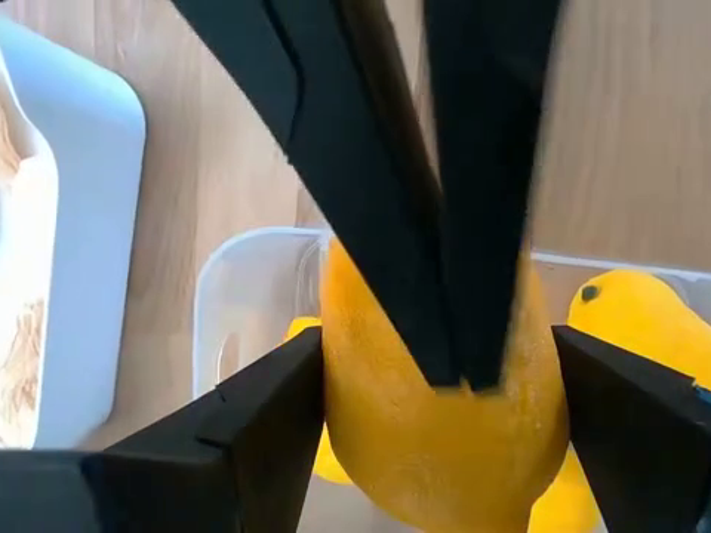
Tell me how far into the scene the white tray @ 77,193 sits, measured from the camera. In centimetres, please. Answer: The depth is 18.1 cm.
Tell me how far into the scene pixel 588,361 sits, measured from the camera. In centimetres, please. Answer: The depth is 8.5 cm.
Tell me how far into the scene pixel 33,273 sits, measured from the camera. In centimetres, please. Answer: The depth is 23.4 cm.
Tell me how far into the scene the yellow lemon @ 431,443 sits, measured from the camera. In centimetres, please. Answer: The depth is 8.0 cm.
